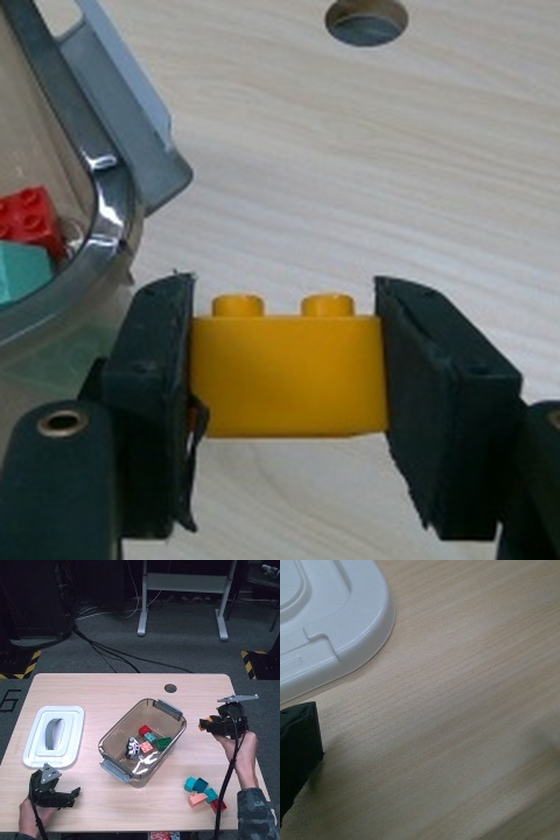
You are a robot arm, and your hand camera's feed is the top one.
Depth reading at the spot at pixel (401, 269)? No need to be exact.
approximately 29 cm
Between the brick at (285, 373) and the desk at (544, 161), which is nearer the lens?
the brick
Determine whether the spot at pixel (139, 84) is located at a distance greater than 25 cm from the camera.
nope
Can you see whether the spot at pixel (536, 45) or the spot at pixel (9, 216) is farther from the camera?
the spot at pixel (536, 45)
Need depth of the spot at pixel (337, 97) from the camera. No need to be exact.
approximately 34 cm
